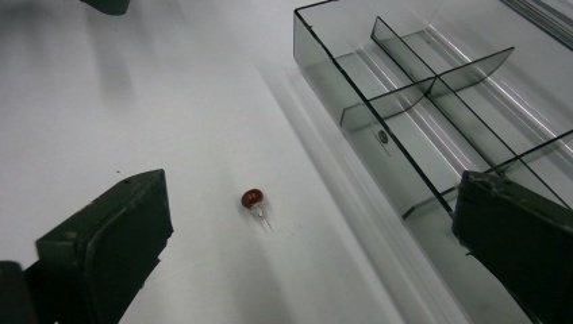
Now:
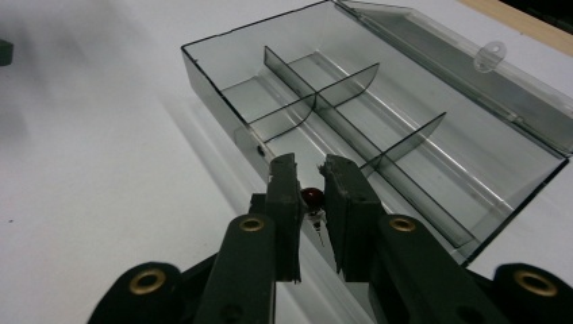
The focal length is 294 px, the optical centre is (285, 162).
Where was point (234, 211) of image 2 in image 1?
[331, 195]
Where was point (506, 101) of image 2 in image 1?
out of view
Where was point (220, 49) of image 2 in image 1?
[332, 16]
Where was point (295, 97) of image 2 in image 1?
[404, 79]
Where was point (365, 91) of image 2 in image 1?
[486, 79]
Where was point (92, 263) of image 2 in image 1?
[189, 226]
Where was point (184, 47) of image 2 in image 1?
[298, 11]
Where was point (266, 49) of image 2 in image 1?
[378, 20]
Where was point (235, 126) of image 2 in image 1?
[350, 103]
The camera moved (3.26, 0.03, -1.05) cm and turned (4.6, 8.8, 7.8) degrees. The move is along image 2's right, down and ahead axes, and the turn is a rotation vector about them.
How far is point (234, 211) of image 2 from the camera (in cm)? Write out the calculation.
Match in image 1: (331, 195)
Lens distortion: small
Corrected for the turn = (331, 195) rotated by (-4.6, -8.8, -7.8) degrees = (291, 215)
Shift in x = 291 - 234 = 57 px
Pixels from centre = 291 - 285 = 6 px
Depth = (focal length * move right - pixels from centre * move ahead) / shift = (294 * 3.26 - 6 * (-1.05)) / 57 = (958.44 - (-6.3)) / 57 = 964.74 / 57 = 16.9 cm
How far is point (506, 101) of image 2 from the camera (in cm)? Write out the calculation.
Match in image 1: out of view, so can't triangulate
Depth by eye: about 23.3 cm
